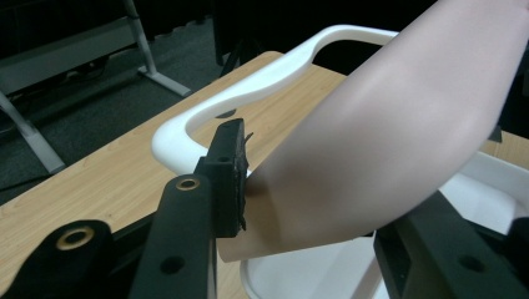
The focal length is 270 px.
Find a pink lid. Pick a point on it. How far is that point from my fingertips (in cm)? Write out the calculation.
Where the fingertips would meet: at (276, 137), depth ≈ 10.8 cm
Pink lid: at (386, 150), depth ≈ 6.1 cm
Forward = object depth - fingertip depth = 6.1 - 10.8 = -4.7 cm
Right of the fingertips ≈ 2.3 cm
Down from the fingertips ≈ 0.5 cm
Distance = √(forward² + right² + down²) = √((-4.7)² + 2.3² + 0.5²) = 5.3 cm
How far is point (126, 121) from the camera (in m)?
1.495
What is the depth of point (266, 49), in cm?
150.2
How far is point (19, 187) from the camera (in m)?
1.187
